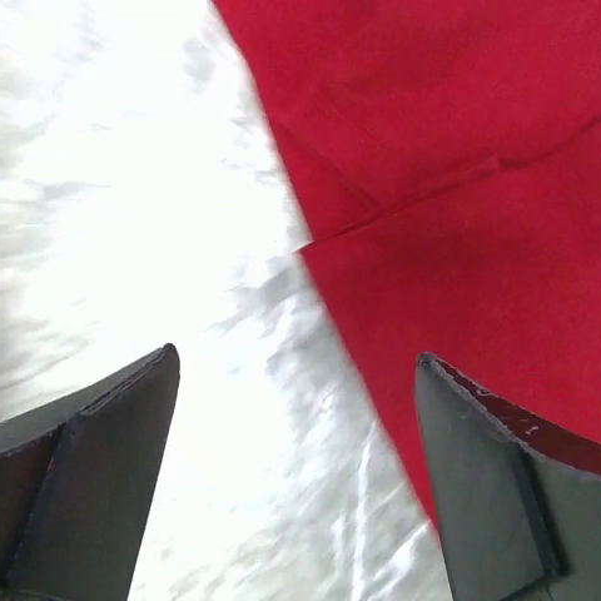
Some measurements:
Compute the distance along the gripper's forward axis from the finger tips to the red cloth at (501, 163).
About 13.3 cm.
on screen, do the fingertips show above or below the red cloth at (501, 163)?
Below.
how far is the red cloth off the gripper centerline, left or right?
9.9 cm right.
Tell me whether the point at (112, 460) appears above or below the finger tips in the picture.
Below.
